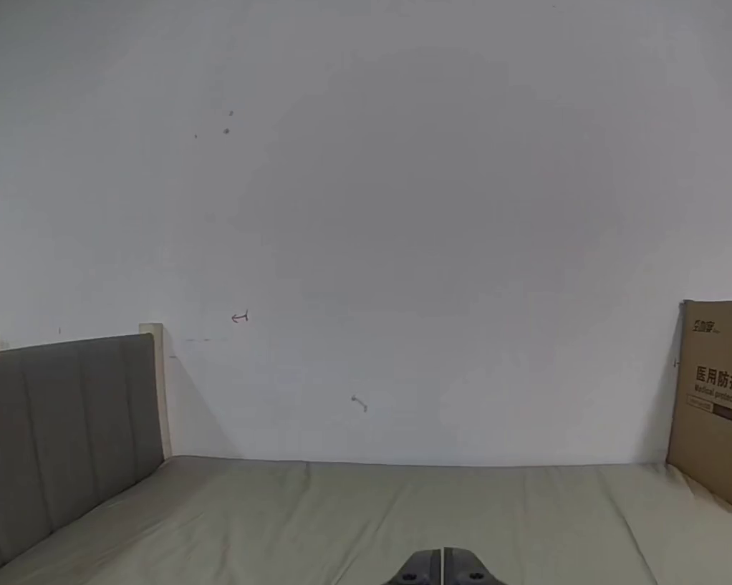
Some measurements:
Estimate, in the real 3D scene, the distance from the spot at pixel <617, 144> to the spot at pixel <95, 331>.
Options: 95 centimeters | 169 centimeters
169 centimeters
What distance separates the spot at pixel <589, 436> from the camera?
Options: 47 centimeters | 97 centimeters
97 centimeters
The spot at pixel <301, 543> is how far from the camera?
Options: 29 centimeters | 261 centimeters | 61 centimeters | 126 centimeters
61 centimeters
How far into the scene is the spot at pixel <95, 331>, counting from the camera?
Options: 511 centimeters | 244 centimeters | 117 centimeters
117 centimeters
How far is the spot at pixel <170, 399> from where the picture was taken?
Options: 112 centimeters | 344 centimeters | 196 centimeters | 603 centimeters
112 centimeters
